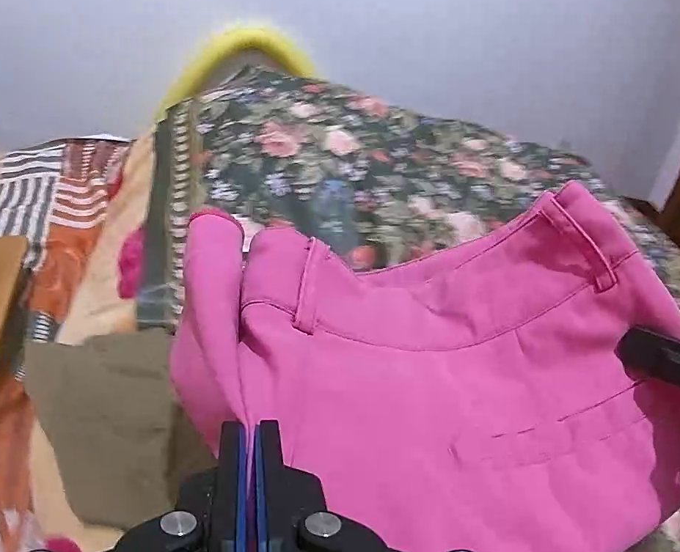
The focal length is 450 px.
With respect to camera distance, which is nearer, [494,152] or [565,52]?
[494,152]

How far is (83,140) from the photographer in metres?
0.659

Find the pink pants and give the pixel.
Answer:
(454, 377)

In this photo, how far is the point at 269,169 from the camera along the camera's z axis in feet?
1.608

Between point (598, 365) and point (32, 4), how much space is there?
4.636 feet

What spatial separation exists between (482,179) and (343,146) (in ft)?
0.657

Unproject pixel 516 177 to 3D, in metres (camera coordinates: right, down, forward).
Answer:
(0.253, -0.140, 0.594)

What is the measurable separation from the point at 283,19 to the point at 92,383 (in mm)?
1195

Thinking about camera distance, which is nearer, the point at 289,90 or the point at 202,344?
the point at 202,344

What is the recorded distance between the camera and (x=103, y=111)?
1160mm

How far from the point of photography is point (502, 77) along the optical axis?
1.442 meters

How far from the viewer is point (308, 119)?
1.748 ft

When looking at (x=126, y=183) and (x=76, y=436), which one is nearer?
(x=76, y=436)

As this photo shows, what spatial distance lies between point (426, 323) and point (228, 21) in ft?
4.019

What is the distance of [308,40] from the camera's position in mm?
1212

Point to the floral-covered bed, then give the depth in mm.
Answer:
(432, 157), 585 mm

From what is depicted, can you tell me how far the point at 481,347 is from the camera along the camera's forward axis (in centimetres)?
18.9

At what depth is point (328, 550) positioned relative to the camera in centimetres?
6.8

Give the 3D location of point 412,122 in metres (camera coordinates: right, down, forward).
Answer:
(0.112, -0.224, 0.630)
